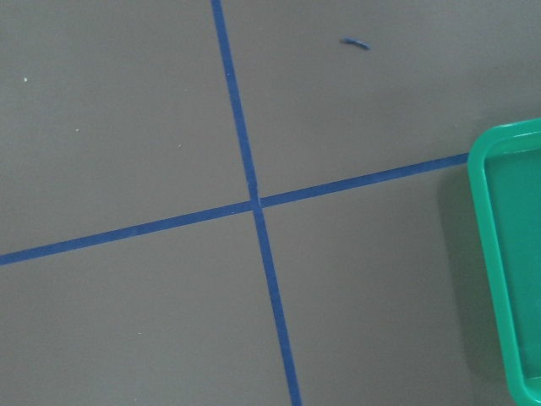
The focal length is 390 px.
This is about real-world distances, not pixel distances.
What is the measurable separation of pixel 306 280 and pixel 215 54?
0.797 ft

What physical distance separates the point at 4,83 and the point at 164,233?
22.5cm

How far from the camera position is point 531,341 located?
37.6 centimetres

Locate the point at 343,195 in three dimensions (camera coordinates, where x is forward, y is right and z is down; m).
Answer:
(0.387, 0.072, -0.009)

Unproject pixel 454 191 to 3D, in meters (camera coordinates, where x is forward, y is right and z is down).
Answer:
(0.385, 0.181, -0.013)

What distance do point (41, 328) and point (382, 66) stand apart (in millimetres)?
428

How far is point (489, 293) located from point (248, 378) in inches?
9.82

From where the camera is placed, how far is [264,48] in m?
0.39

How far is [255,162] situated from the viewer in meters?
0.39

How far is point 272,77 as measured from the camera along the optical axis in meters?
0.39

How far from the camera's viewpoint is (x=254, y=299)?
0.39 metres

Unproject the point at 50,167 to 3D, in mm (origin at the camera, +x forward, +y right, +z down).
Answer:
(394, -221, -37)

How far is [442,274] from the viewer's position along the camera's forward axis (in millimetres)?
383

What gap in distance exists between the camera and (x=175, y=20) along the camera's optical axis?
396 millimetres

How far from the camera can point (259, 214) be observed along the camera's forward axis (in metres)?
0.39

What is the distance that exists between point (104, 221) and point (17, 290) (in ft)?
0.37

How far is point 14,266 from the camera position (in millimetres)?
391

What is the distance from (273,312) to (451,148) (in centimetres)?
23.9
